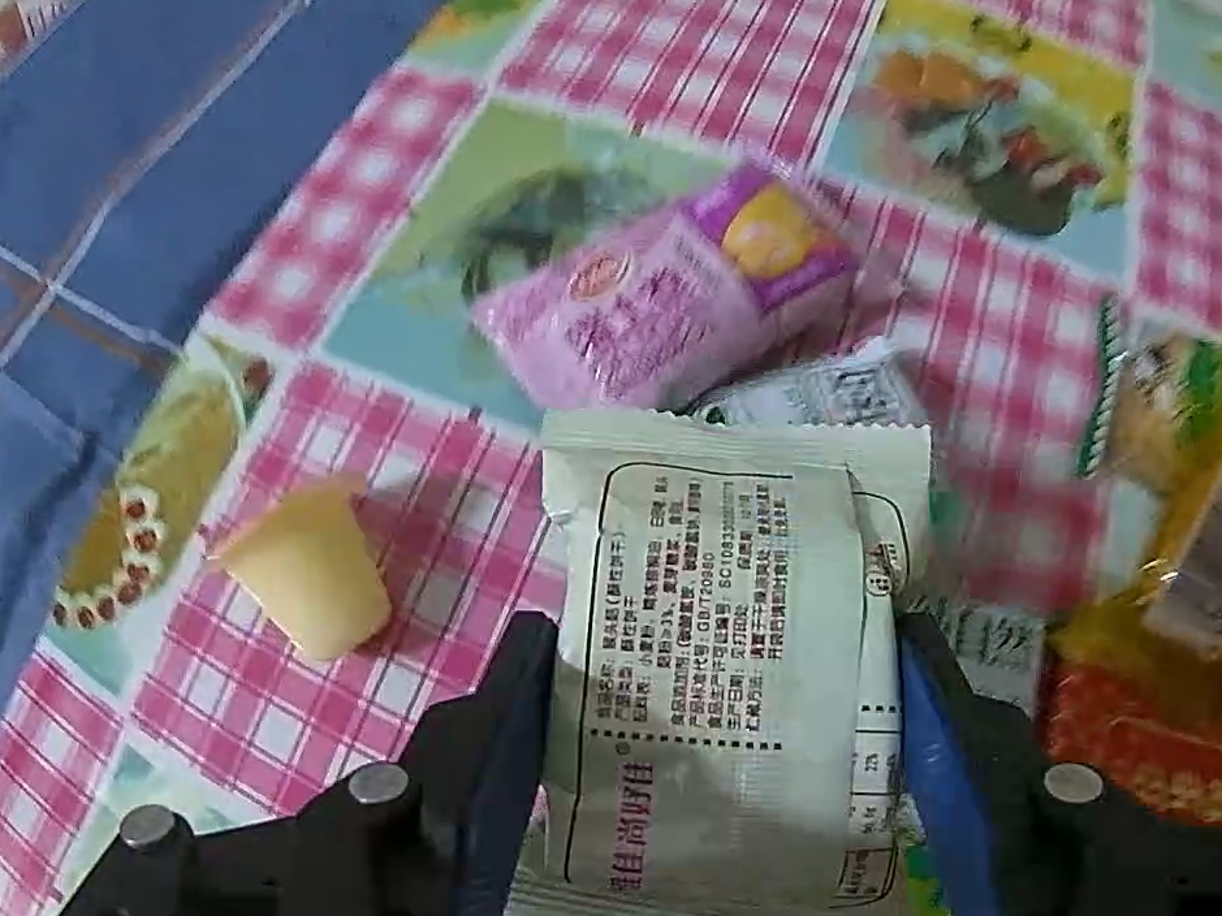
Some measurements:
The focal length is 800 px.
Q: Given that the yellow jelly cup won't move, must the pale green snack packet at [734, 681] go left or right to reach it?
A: left
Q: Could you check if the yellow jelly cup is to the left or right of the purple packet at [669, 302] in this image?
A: left
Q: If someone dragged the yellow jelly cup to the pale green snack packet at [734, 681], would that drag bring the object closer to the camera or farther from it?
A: closer
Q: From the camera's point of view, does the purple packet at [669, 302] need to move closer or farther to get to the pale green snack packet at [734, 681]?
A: closer
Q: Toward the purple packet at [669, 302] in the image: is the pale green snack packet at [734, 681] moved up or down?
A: up
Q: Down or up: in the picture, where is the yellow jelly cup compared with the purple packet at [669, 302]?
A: down
